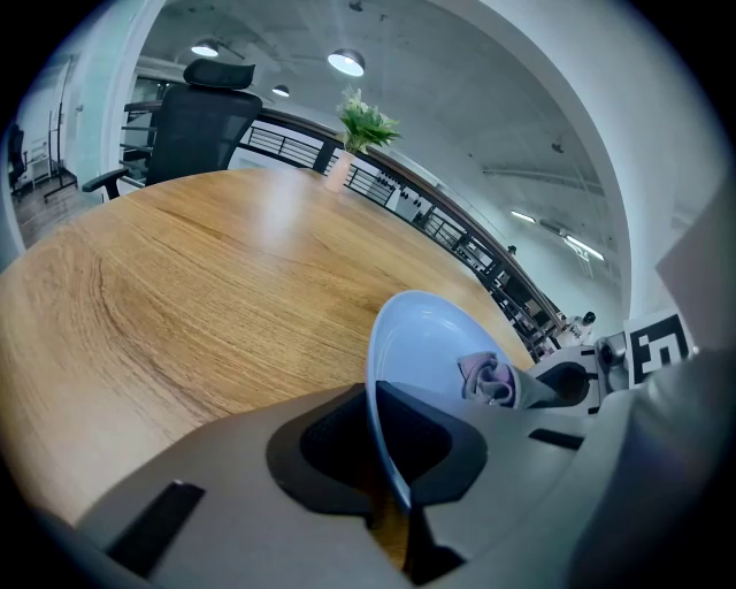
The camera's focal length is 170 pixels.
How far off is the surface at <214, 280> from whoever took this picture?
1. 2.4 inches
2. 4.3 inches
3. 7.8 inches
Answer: 2
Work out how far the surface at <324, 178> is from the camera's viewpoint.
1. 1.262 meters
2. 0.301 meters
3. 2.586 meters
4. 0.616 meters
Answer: 4
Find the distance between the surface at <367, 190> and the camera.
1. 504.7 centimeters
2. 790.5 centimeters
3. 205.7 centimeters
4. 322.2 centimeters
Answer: 1
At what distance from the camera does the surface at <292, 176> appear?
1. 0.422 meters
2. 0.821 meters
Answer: 1
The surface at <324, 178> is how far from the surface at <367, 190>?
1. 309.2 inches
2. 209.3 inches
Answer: 2
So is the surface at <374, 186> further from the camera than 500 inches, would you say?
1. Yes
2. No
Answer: 2
